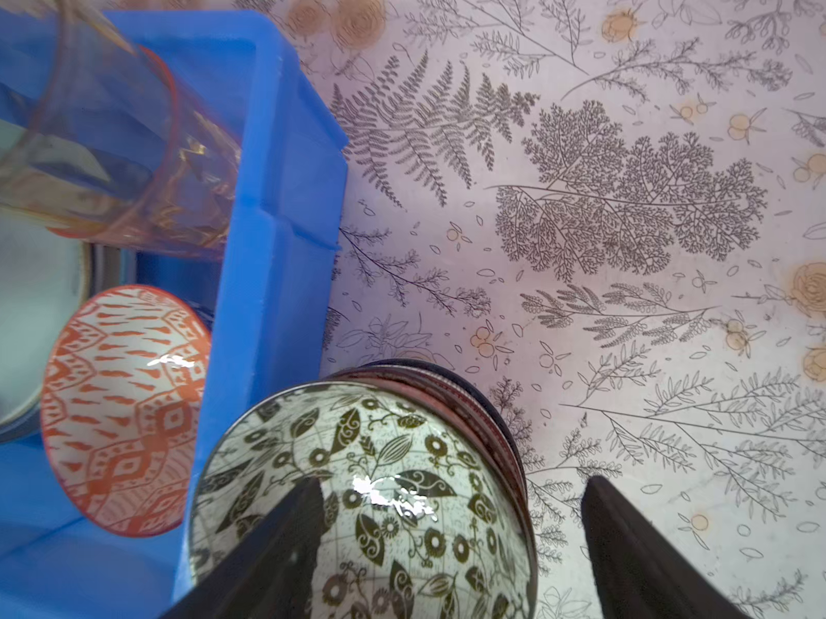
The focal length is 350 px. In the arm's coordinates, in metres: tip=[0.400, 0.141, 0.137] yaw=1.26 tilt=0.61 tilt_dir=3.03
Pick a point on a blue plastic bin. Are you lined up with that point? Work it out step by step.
Blue plastic bin: pixel (43, 566)
Going straight down, the gripper lands at: (464, 448)
Error right in the image ~ -0.187 m
Error up in the image ~ -0.051 m
Image right, in the arm's axes = (cos(yaw), sin(yaw)) = (cos(1.26), sin(1.26)) = (0.306, 0.952)
Image up, in the arm's axes = (-sin(yaw), cos(yaw)) = (-0.952, 0.306)
Move = error right * image right + error up * image up = -0.187 * (0.306, 0.952) + (-0.051) * (-0.952, 0.306) = (-0.009, -0.194) m
Target = tip + move = (0.400, 0.141) + (-0.009, -0.194) = (0.391, -0.053) m
Distance to move = sqrt((-0.009)**2 + (-0.194)**2) = 0.194 m
Lined up (within 0.02 m)? 0.194 >= 0.02, so no
